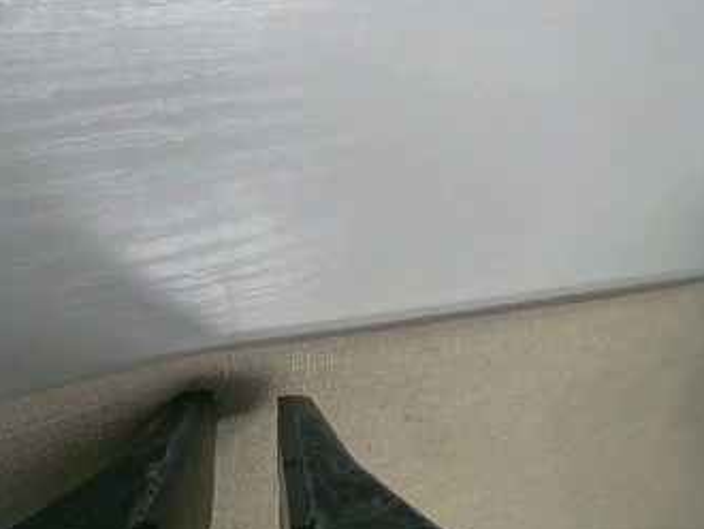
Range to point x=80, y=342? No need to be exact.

0.13 meters

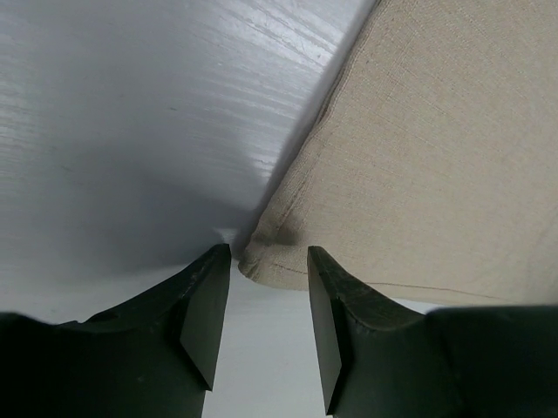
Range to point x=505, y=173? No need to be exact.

0.21 meters

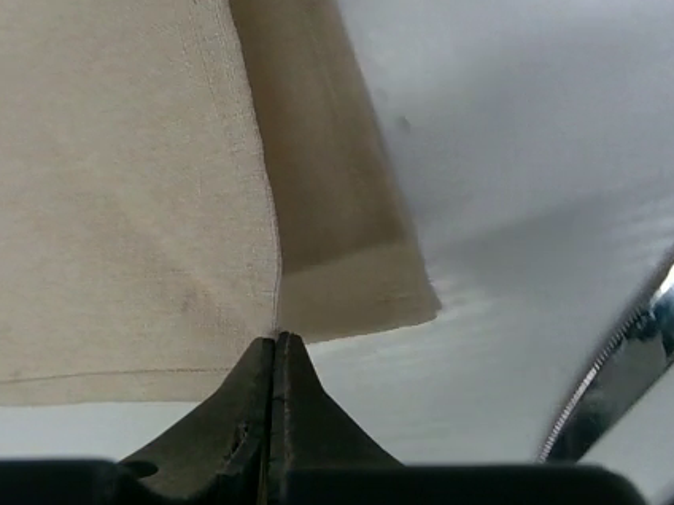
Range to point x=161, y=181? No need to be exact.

0.21 meters

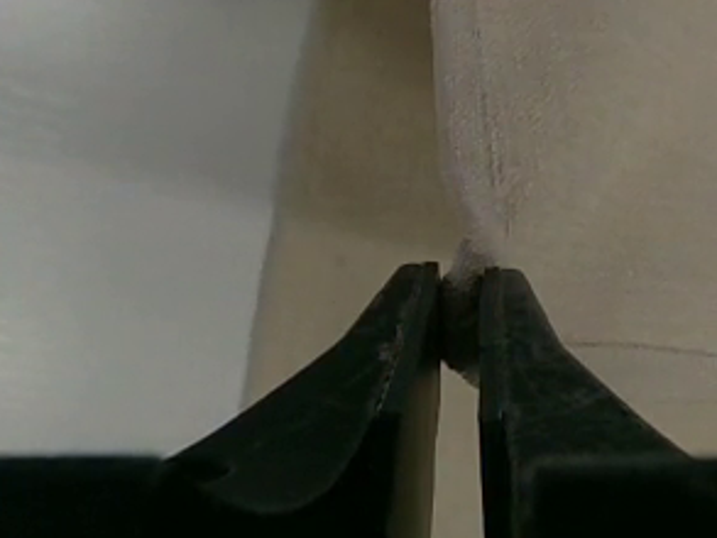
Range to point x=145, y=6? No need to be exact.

0.25 meters

